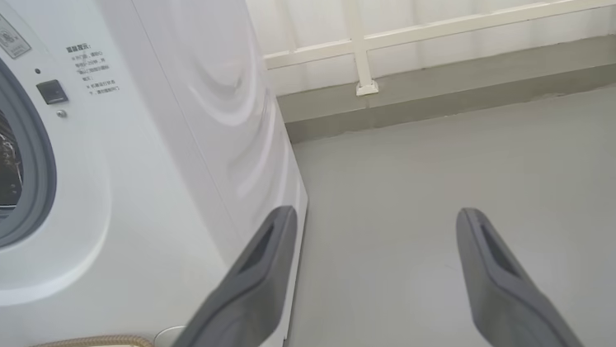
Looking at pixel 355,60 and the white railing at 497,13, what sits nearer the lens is the white railing at 497,13.
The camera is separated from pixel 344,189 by 1007 mm.
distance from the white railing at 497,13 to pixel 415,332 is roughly 1017 mm
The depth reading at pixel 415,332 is 607 mm.
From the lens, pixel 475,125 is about 1105 mm away.
